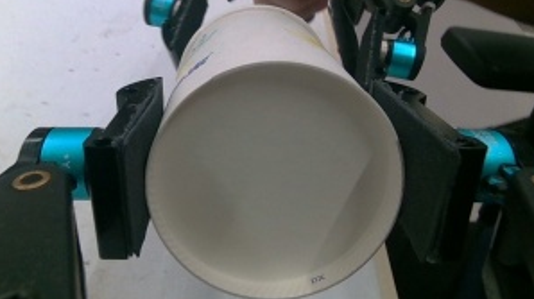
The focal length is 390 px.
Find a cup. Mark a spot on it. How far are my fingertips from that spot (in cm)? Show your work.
Where the fingertips would meet: at (264, 129), depth ≈ 11.4 cm
Cup: at (275, 165), depth ≈ 8.0 cm
Ahead = object depth - fingertip depth = 8.0 - 11.4 = -3.4 cm
Right of the fingertips ≈ -0.1 cm
Down from the fingertips ≈ 0.5 cm
Straight-line distance = sqrt(ahead^2 + right^2 + down^2) = sqrt((-3.4)^2 + (-0.1)^2 + 0.5^2) = 3.4 cm
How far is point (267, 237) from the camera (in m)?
0.083
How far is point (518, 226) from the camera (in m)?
0.063
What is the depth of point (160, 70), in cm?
32.9
